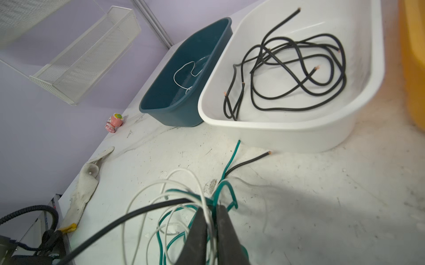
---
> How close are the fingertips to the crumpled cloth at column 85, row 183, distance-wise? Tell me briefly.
Around 39.6 centimetres, I'd say.
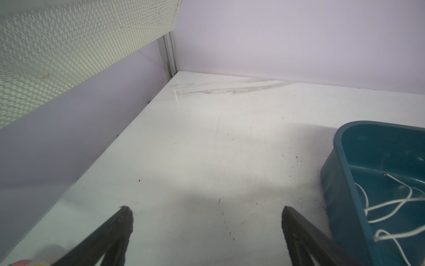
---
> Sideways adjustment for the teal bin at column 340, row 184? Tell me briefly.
Around 11.7 centimetres to the right.
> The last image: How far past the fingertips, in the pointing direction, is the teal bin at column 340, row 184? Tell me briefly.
Around 3.5 centimetres forward.
